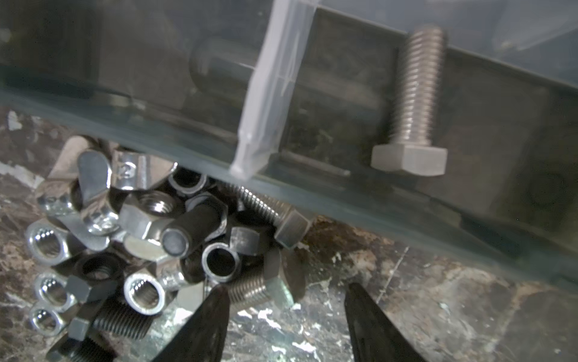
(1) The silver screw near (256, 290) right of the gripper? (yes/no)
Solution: no
